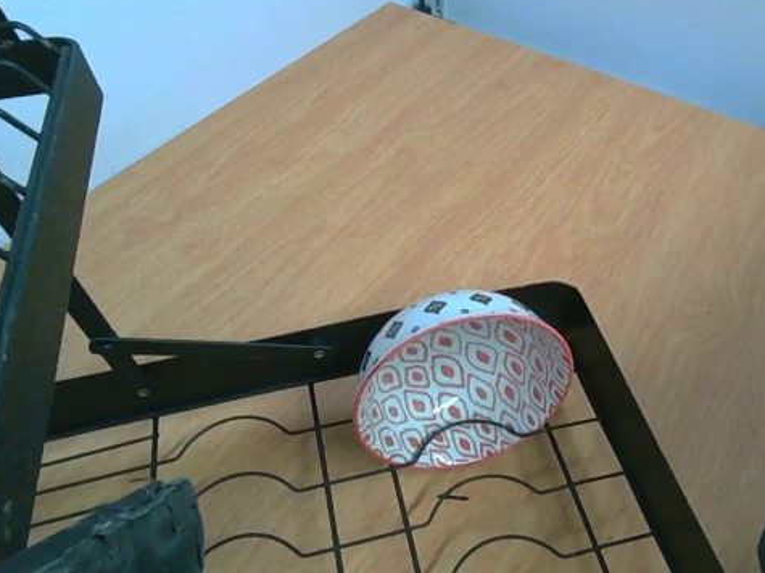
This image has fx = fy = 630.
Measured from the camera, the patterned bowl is 37.9 centimeters away.
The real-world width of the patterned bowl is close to 11.2 centimeters.
